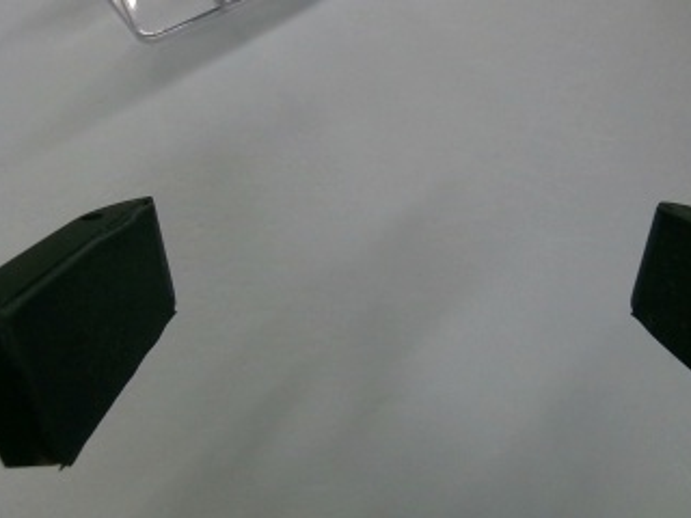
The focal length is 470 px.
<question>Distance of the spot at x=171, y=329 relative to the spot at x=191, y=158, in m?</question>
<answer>0.073 metres</answer>
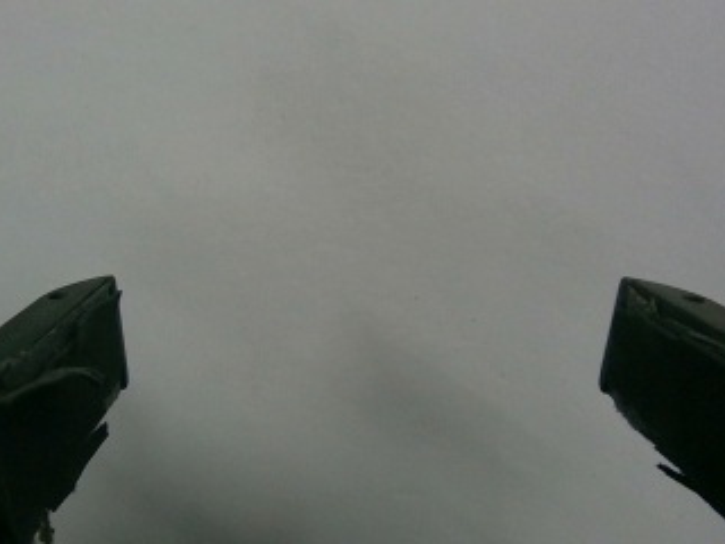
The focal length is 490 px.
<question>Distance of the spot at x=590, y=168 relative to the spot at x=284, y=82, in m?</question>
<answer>0.113 metres</answer>
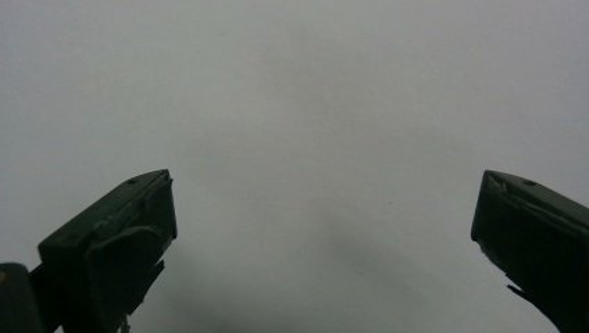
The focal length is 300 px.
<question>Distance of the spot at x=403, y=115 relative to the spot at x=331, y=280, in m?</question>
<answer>0.101 metres</answer>
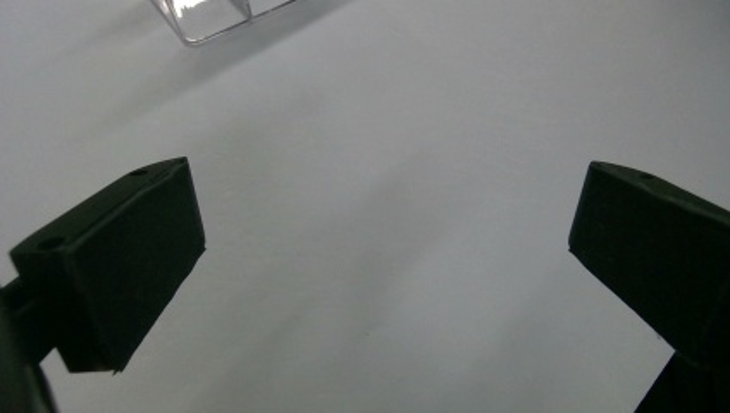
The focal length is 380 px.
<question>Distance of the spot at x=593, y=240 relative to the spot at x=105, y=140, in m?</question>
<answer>0.222 metres</answer>
